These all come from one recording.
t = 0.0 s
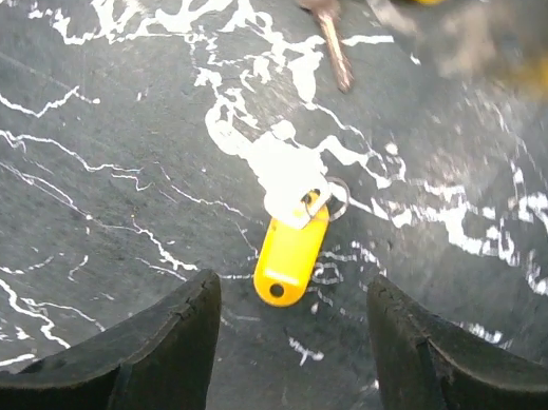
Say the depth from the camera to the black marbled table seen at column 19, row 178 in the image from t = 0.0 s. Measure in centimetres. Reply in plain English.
From where the picture was taken, the black marbled table seen at column 19, row 178 in the image from t = 0.0 s is about 19.6 cm away.

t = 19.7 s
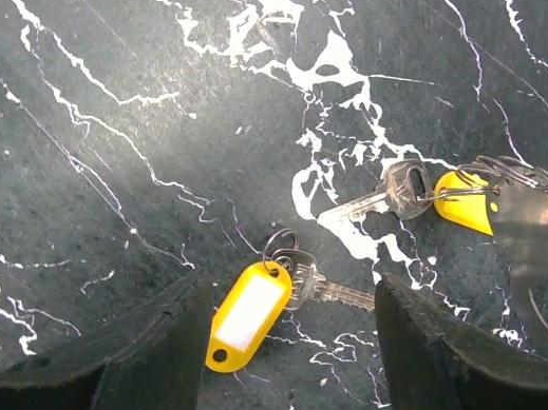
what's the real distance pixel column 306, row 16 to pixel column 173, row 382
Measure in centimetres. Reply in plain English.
As the crow flies, pixel column 306, row 16 to pixel column 173, row 382 is 14.2 cm.

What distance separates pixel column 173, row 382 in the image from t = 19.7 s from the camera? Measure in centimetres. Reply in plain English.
Along the camera's viewing axis, pixel column 173, row 382 in the image from t = 19.7 s is 10.2 cm out.

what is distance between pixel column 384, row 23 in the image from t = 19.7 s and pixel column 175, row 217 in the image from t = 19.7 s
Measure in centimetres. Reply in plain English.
The distance from pixel column 384, row 23 in the image from t = 19.7 s to pixel column 175, row 217 in the image from t = 19.7 s is 11.5 cm.

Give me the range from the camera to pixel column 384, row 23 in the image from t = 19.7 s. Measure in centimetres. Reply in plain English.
Along the camera's viewing axis, pixel column 384, row 23 in the image from t = 19.7 s is 18.8 cm out.

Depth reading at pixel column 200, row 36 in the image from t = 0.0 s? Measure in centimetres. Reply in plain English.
The image puts pixel column 200, row 36 in the image from t = 0.0 s at a depth of 18.4 cm.

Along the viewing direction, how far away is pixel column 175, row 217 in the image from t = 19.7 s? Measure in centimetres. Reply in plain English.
The depth at pixel column 175, row 217 in the image from t = 19.7 s is 17.4 cm.

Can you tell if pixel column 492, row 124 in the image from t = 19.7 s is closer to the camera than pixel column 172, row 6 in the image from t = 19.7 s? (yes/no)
No.

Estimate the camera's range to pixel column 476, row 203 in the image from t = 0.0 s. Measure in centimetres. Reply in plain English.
The image puts pixel column 476, row 203 in the image from t = 0.0 s at a depth of 17.9 cm.

